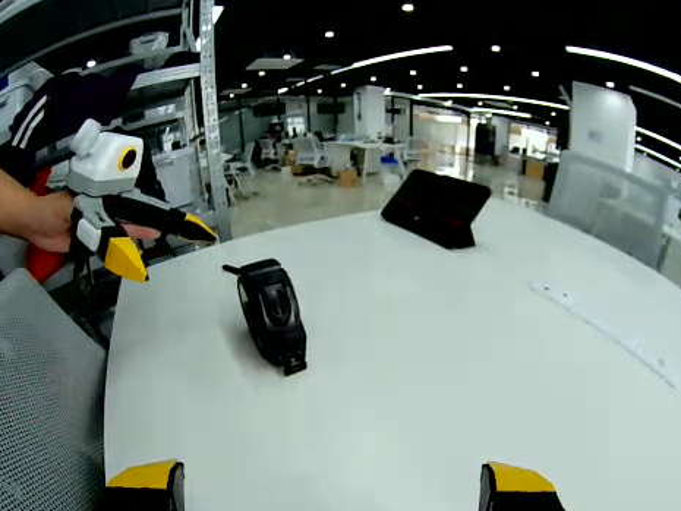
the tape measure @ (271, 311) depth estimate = 11 in
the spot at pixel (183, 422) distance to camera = 8 in
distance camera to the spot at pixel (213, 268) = 19 in
